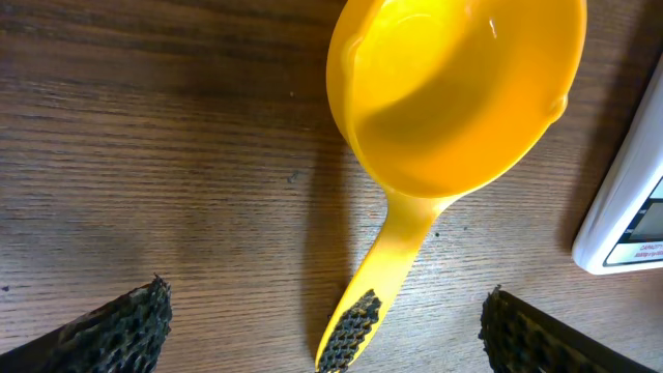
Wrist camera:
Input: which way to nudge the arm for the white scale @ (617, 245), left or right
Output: right
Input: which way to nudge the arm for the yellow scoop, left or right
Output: right
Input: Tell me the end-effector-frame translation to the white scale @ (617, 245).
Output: right by 0.136 m / down by 0.022 m / forward by 0.059 m
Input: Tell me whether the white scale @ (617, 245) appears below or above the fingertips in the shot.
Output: above
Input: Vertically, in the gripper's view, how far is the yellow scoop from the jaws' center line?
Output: up by 0.059 m
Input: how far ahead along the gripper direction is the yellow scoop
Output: approximately 0.041 m
